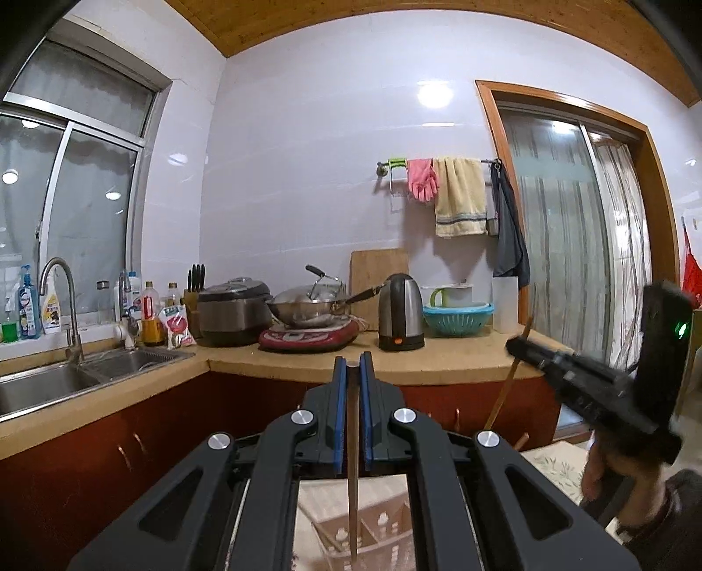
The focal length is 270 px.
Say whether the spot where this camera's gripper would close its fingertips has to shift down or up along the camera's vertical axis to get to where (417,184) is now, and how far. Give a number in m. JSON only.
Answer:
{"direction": "up", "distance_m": 0.490}

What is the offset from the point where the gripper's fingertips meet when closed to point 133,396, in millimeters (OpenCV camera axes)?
(-537, 213, 329)

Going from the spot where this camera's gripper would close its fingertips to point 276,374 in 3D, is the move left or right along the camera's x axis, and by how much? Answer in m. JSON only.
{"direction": "left", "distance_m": 0.214}

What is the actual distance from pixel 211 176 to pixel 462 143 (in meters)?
1.465

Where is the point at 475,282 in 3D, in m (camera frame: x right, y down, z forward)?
(0.547, -0.056, 1.113)

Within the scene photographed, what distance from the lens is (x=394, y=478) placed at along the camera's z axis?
1.579 feet

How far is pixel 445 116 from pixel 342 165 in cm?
60.6

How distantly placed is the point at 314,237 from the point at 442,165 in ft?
2.257

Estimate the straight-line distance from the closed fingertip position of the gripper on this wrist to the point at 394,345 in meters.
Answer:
0.680

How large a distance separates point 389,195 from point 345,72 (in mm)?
878

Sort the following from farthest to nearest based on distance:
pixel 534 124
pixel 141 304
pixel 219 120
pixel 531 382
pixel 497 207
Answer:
1. pixel 219 120
2. pixel 534 124
3. pixel 497 207
4. pixel 141 304
5. pixel 531 382

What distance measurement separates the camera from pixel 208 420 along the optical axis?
0.731 metres

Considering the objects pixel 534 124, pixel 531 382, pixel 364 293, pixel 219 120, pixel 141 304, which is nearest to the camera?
pixel 531 382

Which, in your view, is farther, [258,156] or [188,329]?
[258,156]

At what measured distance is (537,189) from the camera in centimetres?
122.1

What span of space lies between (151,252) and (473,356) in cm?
146.4

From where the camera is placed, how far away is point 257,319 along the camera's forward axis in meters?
0.981

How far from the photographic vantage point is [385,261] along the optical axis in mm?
1169

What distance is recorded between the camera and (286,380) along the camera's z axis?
711 mm

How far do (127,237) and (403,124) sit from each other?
153.3cm

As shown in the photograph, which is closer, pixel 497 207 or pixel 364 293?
pixel 364 293

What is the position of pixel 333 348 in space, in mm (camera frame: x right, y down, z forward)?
(-61, 171, 851)

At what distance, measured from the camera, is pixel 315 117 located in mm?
1239

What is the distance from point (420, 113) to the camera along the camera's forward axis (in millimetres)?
1117

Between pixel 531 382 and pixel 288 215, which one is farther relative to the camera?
pixel 288 215

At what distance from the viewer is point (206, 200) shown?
56.13 inches

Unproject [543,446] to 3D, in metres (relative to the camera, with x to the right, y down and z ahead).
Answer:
(0.574, 0.455, 0.560)
